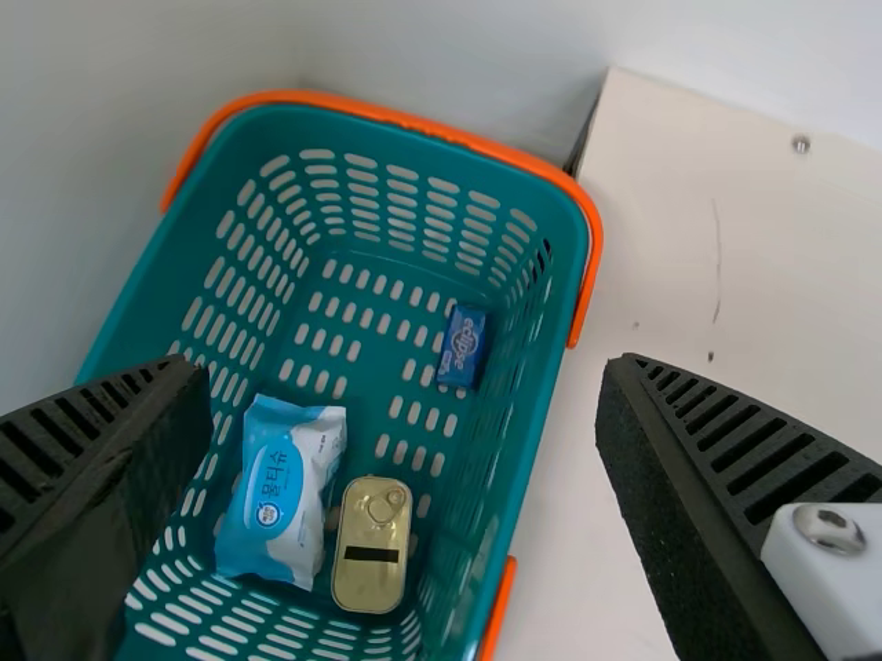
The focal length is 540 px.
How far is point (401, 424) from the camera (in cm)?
50.1
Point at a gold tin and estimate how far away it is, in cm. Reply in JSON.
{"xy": [371, 543], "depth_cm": 42.5}
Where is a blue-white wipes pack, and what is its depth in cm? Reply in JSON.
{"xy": [280, 488], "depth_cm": 42.6}
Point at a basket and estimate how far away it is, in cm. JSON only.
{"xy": [153, 276], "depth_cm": 32.3}
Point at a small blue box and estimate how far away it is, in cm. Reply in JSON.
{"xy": [463, 347], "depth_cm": 50.0}
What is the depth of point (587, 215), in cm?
34.7
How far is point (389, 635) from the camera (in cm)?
39.9
